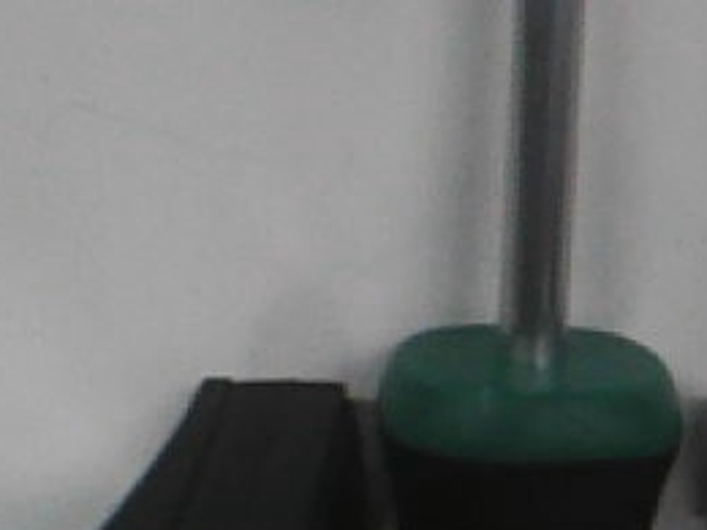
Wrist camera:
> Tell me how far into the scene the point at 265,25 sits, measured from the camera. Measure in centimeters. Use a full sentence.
The point at 265,25 has a depth from the camera of 11.9 centimeters.
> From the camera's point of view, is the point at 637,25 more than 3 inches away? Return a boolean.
True
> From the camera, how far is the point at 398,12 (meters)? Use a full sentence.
Seen from the camera, the point at 398,12 lies at a depth of 0.118 meters.
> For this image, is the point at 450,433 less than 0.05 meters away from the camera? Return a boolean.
False
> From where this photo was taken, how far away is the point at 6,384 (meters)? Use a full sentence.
The point at 6,384 has a depth from the camera of 0.130 meters.
